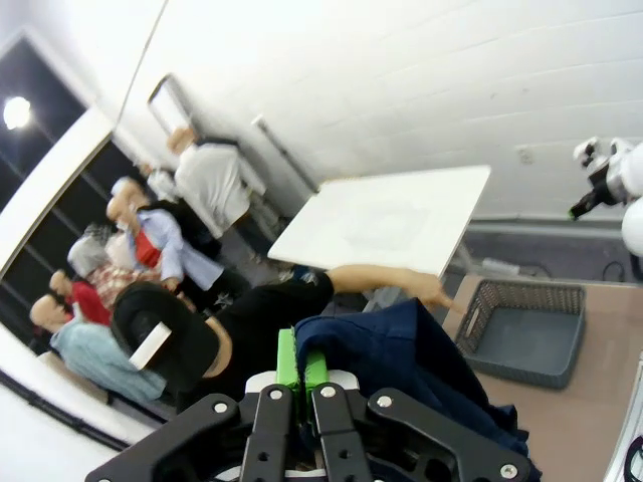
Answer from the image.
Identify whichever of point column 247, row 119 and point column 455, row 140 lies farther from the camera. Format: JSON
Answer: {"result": "point column 247, row 119"}
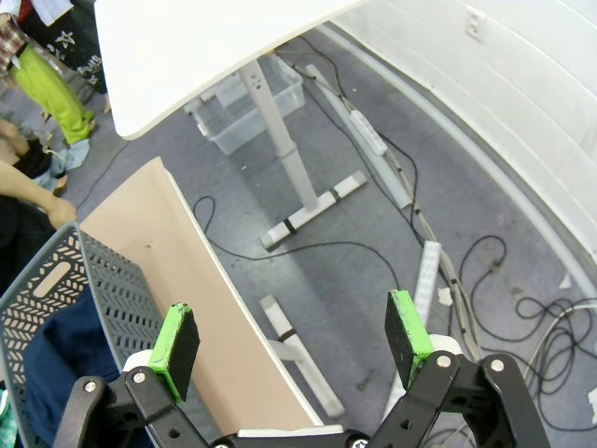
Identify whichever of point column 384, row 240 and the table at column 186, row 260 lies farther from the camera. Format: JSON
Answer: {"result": "point column 384, row 240"}
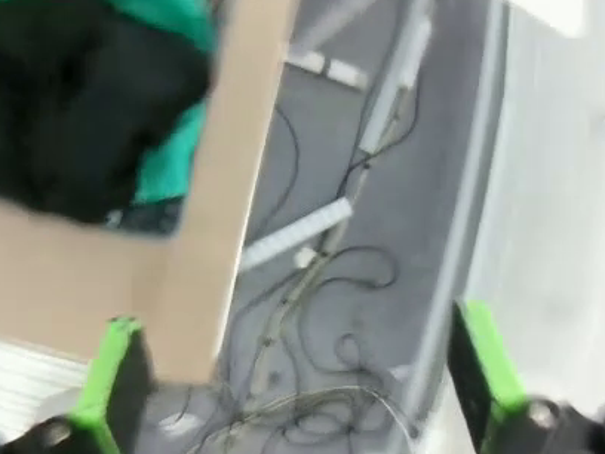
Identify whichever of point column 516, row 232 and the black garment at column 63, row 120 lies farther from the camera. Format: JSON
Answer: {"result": "point column 516, row 232"}
